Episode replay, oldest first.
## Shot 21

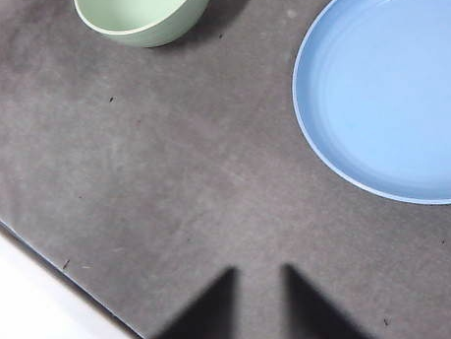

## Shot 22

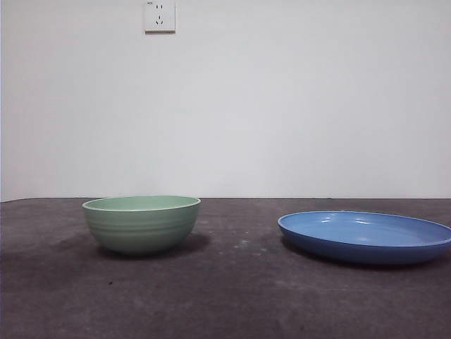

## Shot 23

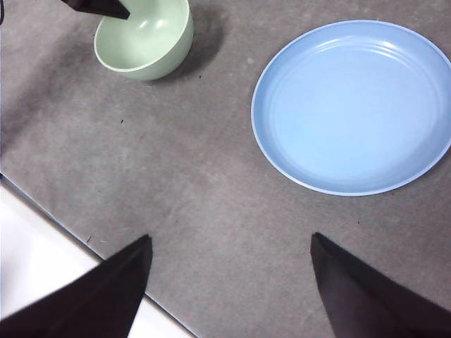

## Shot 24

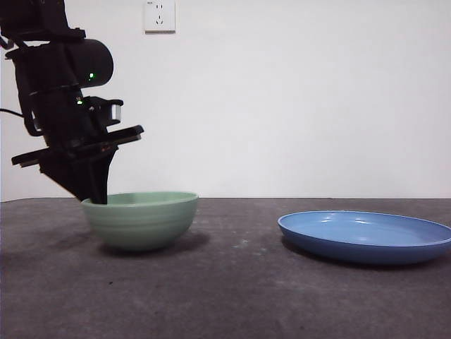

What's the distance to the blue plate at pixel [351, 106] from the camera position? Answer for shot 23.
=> ~13.6 inches
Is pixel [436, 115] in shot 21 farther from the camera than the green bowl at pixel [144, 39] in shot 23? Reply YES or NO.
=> NO
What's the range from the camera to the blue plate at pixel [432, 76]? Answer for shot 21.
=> ~13.1 inches
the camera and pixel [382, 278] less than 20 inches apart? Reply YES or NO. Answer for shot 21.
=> YES
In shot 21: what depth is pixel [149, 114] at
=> ~16.5 inches
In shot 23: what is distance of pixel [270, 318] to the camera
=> ~11.8 inches
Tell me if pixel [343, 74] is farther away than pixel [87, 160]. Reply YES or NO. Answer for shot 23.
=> NO
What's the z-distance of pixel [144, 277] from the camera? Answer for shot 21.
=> ~14.4 inches
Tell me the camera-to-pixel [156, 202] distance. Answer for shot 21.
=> ~15.1 inches
